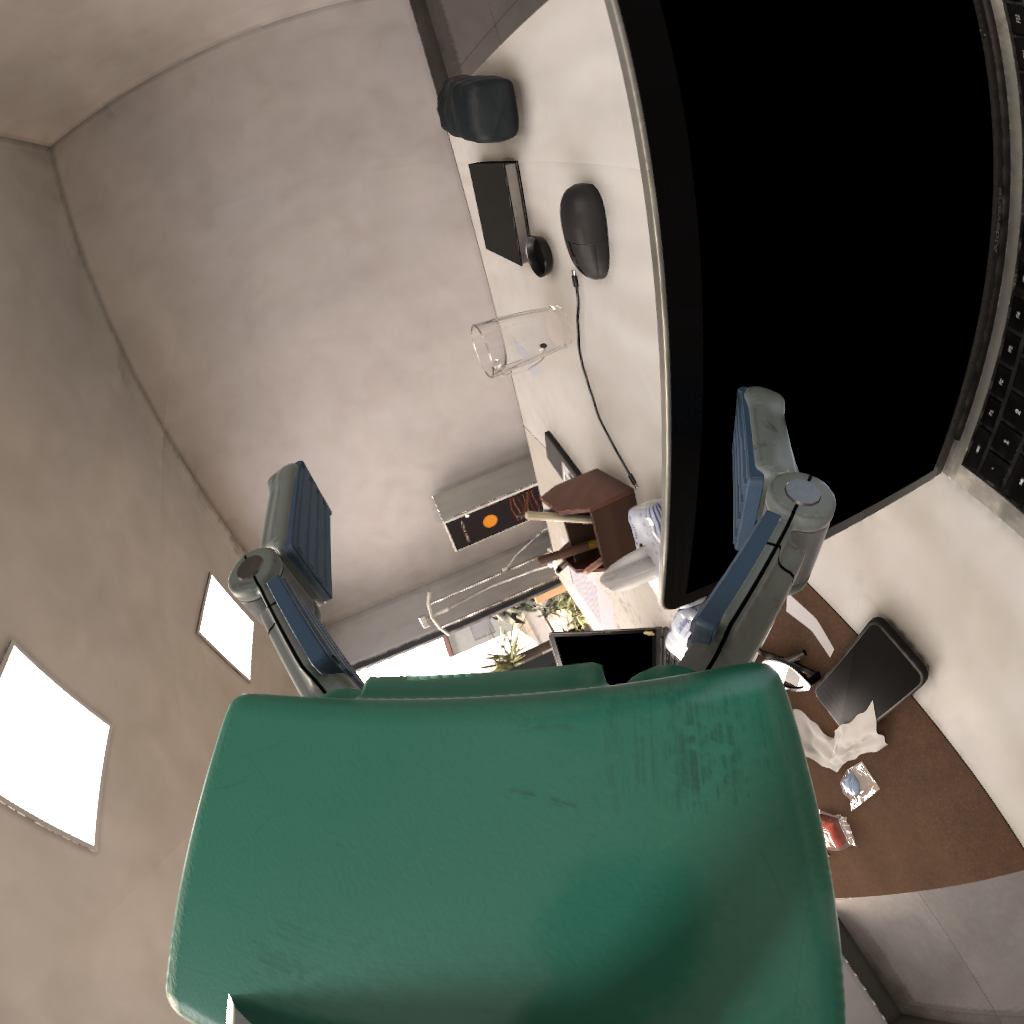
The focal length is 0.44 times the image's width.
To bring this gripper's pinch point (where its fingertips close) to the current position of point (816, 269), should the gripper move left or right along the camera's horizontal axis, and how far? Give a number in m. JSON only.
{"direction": "right", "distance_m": 0.082}

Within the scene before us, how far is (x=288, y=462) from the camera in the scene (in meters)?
3.18

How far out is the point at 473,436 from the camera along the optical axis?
3.67 metres

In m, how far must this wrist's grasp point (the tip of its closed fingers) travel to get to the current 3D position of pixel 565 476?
0.82

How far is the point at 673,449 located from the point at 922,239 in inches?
4.98

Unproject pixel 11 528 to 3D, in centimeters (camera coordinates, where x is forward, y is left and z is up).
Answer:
(100.7, 207.4, -6.8)

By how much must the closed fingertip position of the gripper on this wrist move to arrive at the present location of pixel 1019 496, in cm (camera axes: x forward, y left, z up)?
(0.2, -27.3, -0.9)

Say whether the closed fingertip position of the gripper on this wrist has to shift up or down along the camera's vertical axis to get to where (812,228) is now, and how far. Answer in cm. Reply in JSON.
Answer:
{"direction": "up", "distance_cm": 5.7}

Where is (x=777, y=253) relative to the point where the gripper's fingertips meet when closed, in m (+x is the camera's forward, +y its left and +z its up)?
(-0.041, -0.066, 0.047)

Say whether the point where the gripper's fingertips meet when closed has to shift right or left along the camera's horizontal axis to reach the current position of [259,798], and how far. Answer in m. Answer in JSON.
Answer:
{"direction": "left", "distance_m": 0.030}

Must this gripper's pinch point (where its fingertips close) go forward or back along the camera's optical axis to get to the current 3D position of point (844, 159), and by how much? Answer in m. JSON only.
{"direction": "back", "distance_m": 0.057}

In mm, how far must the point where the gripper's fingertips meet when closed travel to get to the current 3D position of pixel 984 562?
301

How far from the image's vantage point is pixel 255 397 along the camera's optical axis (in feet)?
9.24

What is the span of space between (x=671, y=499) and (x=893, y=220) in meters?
0.12

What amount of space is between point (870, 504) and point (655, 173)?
0.19 m

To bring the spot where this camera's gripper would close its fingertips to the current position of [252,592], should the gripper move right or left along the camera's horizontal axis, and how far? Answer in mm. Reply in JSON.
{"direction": "left", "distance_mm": 59}

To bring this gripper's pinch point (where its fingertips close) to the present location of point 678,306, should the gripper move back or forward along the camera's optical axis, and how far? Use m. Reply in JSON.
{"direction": "back", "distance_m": 0.035}

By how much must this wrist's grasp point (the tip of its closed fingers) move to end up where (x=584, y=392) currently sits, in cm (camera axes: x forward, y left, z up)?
(56.9, -11.6, 17.4)

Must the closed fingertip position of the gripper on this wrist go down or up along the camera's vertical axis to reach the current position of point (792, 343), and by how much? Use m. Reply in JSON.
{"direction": "up", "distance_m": 0.030}

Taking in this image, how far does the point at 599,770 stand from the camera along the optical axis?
36 millimetres
